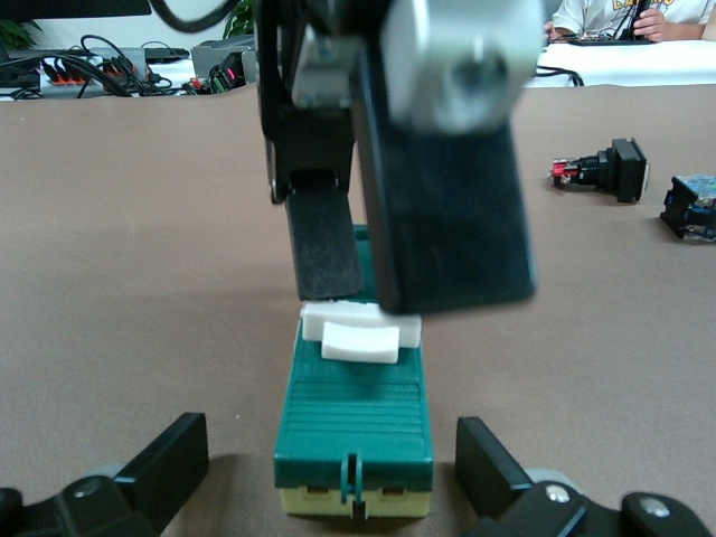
[request] Find the depth of the white toggle at (360, 332). I need it in mm.
[reply] 133 millimeters.
[request] Camera-wise, point (575, 166) or point (162, 386), which is closer?
[reply] Point (162, 386).
[request] hey which is further back, point (208, 303) or point (348, 393)
[reply] Point (208, 303).
[request] Depth to point (698, 357), please. I need it in mm.
[reply] 184 millimeters.
[request] distance camera point (511, 41)
I need it in mm.
[reply] 71 millimeters.
[request] how far away is point (291, 285) from the camera in this shot
I need it in mm.
[reply] 233 millimeters.
